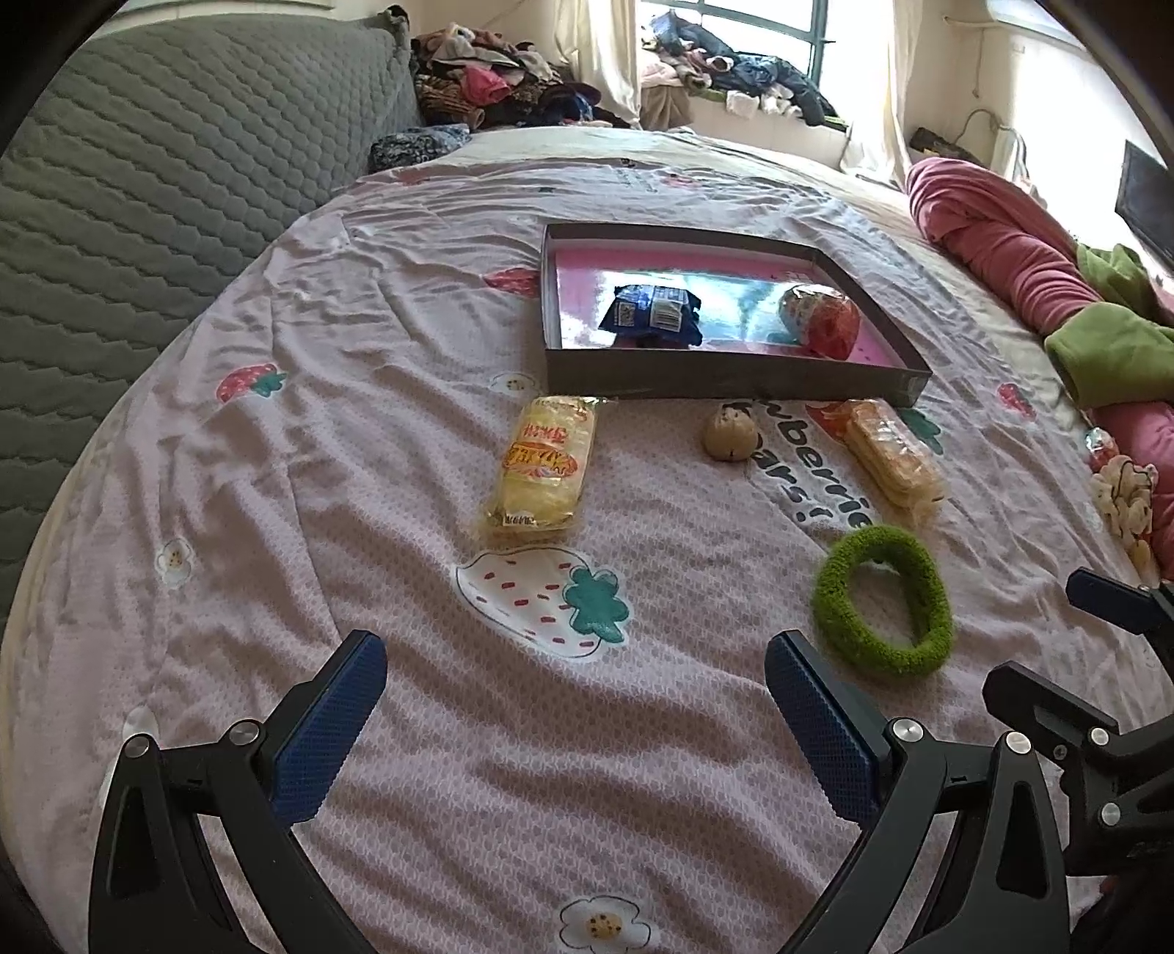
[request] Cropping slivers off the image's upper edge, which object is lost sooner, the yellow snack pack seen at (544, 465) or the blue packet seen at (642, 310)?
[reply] The blue packet
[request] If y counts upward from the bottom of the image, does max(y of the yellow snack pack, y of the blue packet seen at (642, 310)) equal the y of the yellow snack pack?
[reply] No
